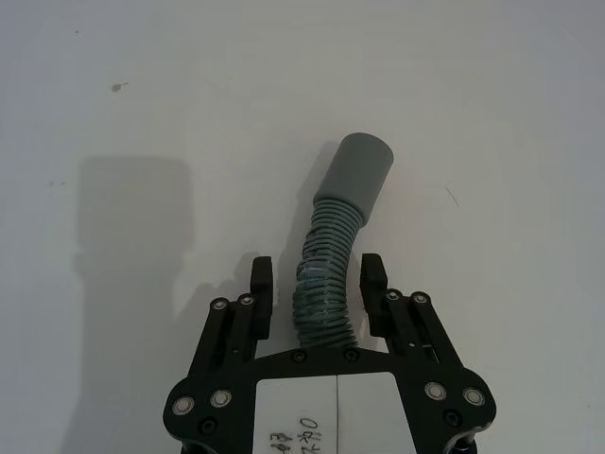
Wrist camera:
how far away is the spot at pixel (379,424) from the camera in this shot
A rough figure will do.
Maybe 10 cm.
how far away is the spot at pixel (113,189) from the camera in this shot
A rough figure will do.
Maybe 16 cm.
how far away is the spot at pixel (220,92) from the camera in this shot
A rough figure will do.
Maybe 19 cm.
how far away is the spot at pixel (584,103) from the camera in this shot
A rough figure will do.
Maybe 22 cm.
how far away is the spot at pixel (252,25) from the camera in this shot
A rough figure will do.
Maybe 21 cm.
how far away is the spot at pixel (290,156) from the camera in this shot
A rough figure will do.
Maybe 18 cm.
